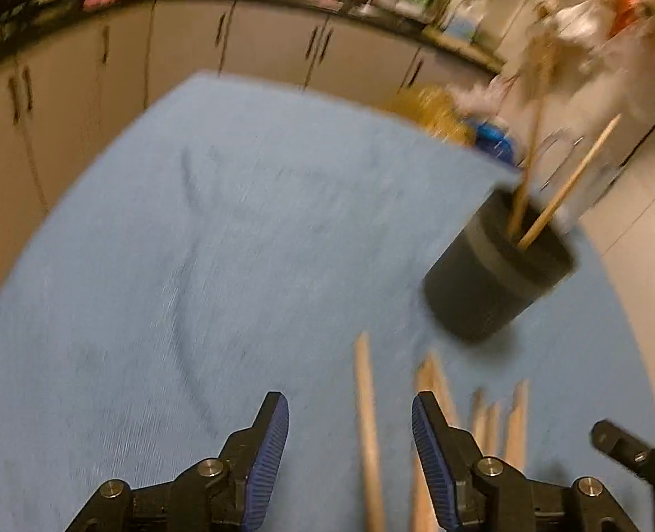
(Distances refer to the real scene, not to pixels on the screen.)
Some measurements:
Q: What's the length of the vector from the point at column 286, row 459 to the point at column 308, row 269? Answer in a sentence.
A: The 3D distance between the point at column 286, row 459 and the point at column 308, row 269 comes to 134 millimetres.
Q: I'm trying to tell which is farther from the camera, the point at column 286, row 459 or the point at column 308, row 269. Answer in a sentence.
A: Depth comparison of the point at column 286, row 459 and the point at column 308, row 269: the farther is the point at column 308, row 269.
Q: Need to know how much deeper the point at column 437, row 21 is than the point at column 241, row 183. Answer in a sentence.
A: From the viewpoint, the point at column 437, row 21 is farther than the point at column 241, row 183 by approximately 1075 millimetres.
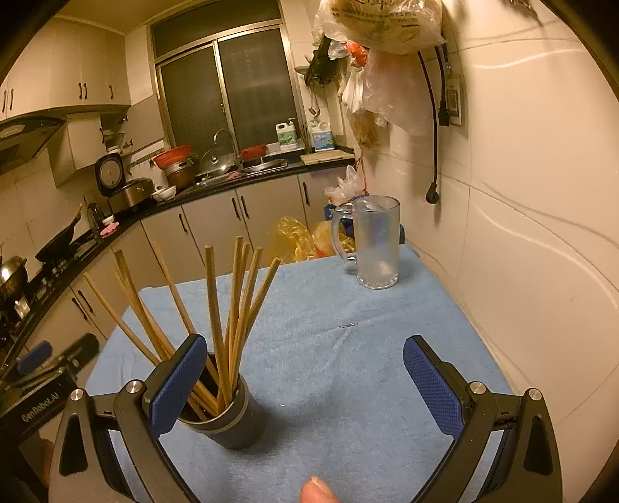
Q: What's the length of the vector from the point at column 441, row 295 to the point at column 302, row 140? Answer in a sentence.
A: The 3D distance between the point at column 441, row 295 and the point at column 302, row 140 comes to 1684 millimetres.
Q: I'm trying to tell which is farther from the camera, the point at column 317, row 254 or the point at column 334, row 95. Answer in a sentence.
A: Depth comparison of the point at column 317, row 254 and the point at column 334, row 95: the farther is the point at column 334, row 95.
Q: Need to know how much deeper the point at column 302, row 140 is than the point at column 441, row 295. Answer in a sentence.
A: From the viewpoint, the point at column 302, row 140 is farther than the point at column 441, row 295 by approximately 1302 millimetres.
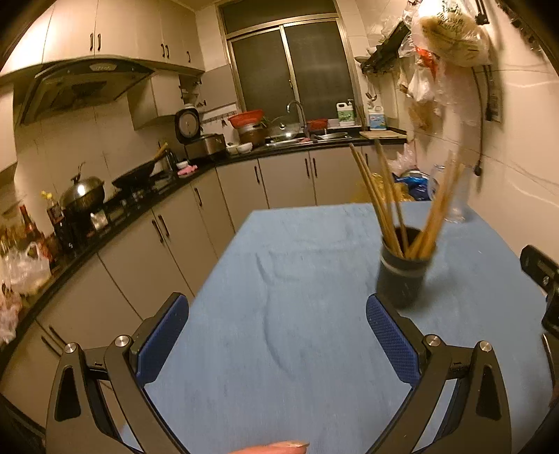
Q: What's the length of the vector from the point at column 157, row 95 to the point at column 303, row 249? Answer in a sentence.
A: The 3D distance between the point at column 157, row 95 and the point at column 303, row 249 comes to 1563 millimetres.
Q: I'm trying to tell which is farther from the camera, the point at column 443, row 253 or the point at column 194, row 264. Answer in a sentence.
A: Depth comparison of the point at column 443, row 253 and the point at column 194, row 264: the farther is the point at column 194, row 264.
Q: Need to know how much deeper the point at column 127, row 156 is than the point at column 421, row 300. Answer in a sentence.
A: From the viewpoint, the point at column 127, row 156 is farther than the point at column 421, row 300 by approximately 979 millimetres.
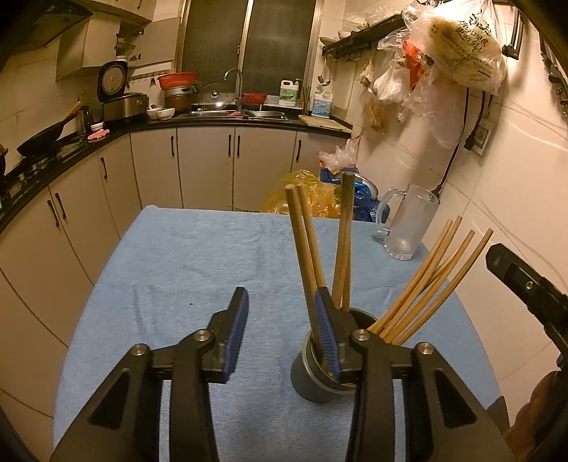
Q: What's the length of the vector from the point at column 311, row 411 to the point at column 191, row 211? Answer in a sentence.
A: The 3D distance between the point at column 311, row 411 and the point at column 191, row 211 comes to 438 millimetres.
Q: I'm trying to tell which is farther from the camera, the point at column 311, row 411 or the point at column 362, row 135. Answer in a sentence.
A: Depth comparison of the point at column 311, row 411 and the point at column 362, row 135: the farther is the point at column 362, row 135.
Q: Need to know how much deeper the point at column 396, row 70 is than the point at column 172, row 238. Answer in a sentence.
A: From the viewpoint, the point at column 396, row 70 is farther than the point at column 172, row 238 by approximately 211 millimetres.
